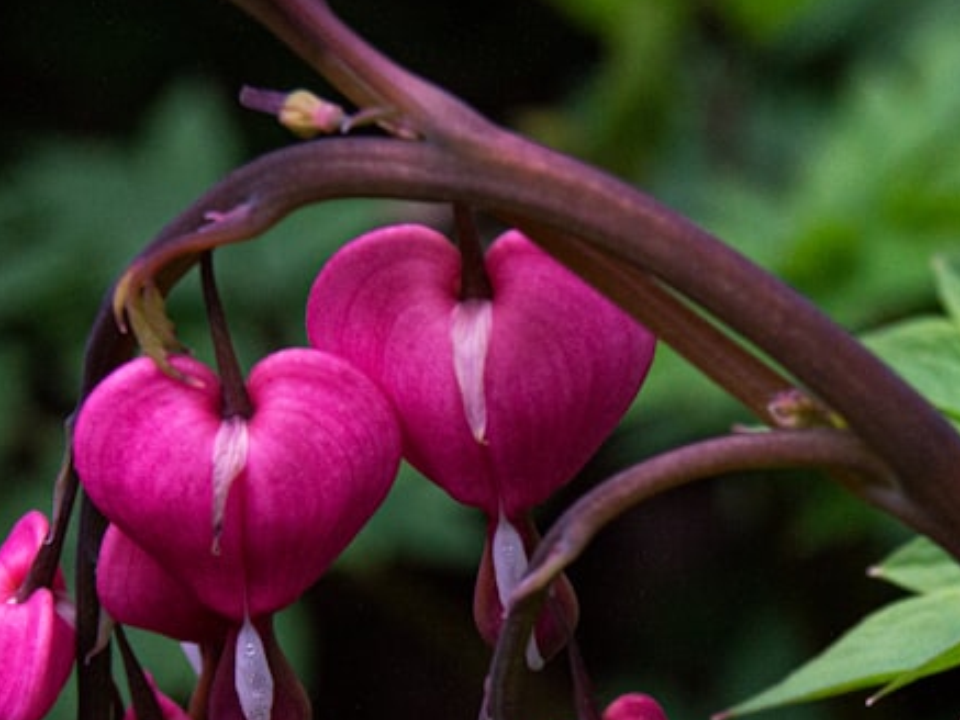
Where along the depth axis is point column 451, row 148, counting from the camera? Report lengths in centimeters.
23.1 cm
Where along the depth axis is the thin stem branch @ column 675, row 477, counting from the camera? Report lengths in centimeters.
23.3 cm
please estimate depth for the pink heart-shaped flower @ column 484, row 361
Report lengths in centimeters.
24.0 cm
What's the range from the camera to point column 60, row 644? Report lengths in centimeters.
24.3 cm
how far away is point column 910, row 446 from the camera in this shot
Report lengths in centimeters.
23.3 cm
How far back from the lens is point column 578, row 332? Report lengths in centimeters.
24.3 cm
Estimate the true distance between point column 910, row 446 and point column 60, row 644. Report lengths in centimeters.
6.8 cm
